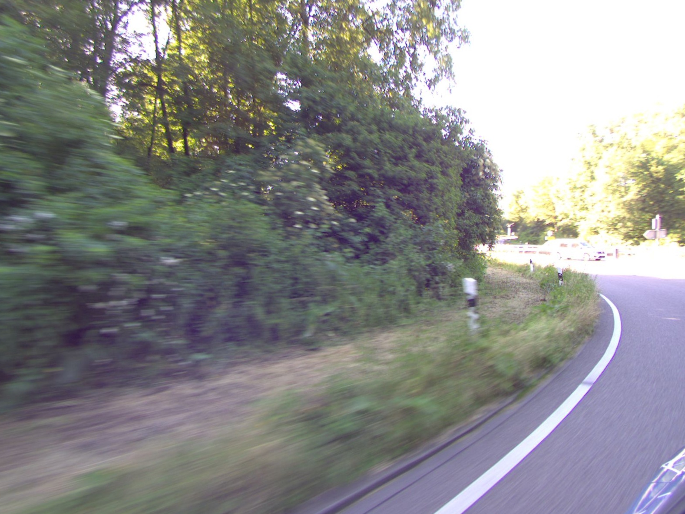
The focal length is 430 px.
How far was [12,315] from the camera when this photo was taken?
14.1ft

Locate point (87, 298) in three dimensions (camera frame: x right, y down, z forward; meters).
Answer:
(-3.09, 0.48, 5.14)

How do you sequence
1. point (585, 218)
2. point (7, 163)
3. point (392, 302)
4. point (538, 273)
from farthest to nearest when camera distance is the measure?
point (585, 218) > point (538, 273) > point (392, 302) > point (7, 163)

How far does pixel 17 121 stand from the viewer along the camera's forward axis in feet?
19.7

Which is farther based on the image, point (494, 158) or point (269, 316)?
point (494, 158)

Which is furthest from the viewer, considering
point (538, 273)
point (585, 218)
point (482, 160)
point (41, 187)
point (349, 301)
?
point (585, 218)

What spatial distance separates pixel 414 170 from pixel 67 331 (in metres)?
10.1

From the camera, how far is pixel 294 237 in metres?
9.01

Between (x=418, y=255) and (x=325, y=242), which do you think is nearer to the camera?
(x=325, y=242)

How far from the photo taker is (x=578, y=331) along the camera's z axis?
786 cm

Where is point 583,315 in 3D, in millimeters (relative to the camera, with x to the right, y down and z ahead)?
(4519, 1047, 8269)

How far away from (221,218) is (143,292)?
201cm

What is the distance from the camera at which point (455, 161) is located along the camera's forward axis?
50.0ft

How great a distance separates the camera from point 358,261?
36.0ft

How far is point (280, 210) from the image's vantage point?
10.4 meters

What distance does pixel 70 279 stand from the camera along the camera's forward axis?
488 cm

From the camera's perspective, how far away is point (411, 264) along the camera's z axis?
10.9 meters

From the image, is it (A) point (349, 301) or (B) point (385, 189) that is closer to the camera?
(A) point (349, 301)

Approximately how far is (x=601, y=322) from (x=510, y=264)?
20.8 m

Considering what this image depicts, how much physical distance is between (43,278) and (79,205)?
1.08 metres

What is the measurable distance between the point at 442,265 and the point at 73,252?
10.1 m

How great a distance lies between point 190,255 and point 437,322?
555cm

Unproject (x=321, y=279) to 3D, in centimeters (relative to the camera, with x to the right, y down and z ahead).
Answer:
(-43, 43, 867)
